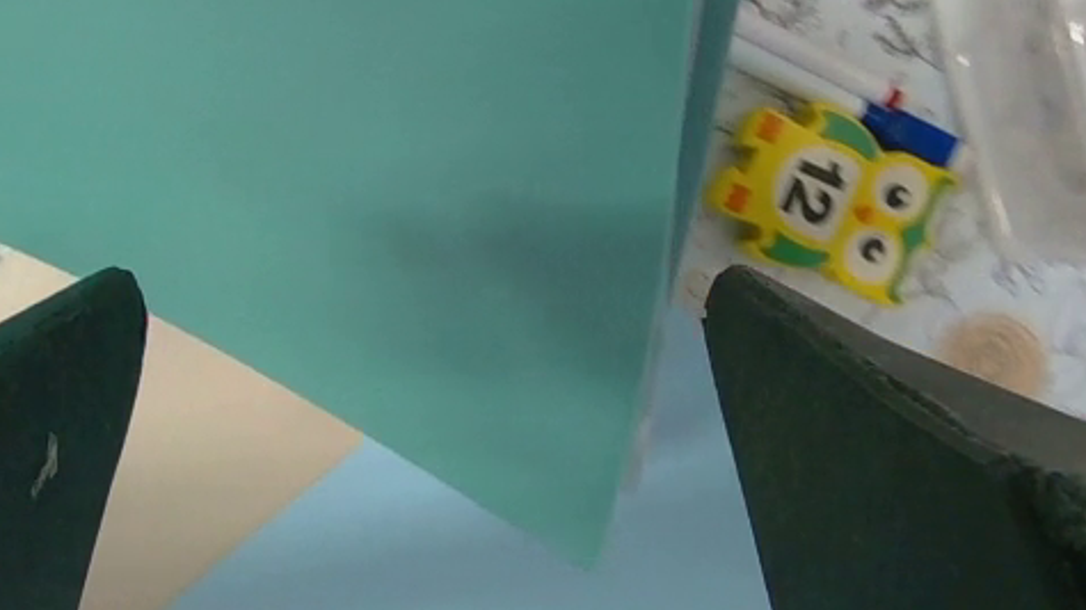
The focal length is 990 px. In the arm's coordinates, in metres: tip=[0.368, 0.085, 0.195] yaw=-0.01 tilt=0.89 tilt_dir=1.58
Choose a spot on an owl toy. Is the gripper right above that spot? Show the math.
Owl toy: pixel (826, 197)
Going straight down, the gripper lands at: (440, 233)
Gap right in the picture ≈ 0.126 m
Gap up in the picture ≈ 0.011 m
Picture right, in the arm's axes = (cos(yaw), sin(yaw)) = (cos(-0.01), sin(-0.01)) = (1.000, -0.010)
Picture up, in the arm's axes = (-sin(yaw), cos(yaw)) = (0.010, 1.000)
Move = gap right · picture right + gap up · picture up = 0.126 · (1.000, -0.010) + 0.011 · (0.010, 1.000) = (0.126, 0.010) m
Target = tip + move = (0.368, 0.085) + (0.126, 0.010) = (0.494, 0.095) m
Distance to move = √(0.126² + 0.010²) = 0.126 m
Lined up (within 0.02 m)? 0.126 ≥ 0.02, so no
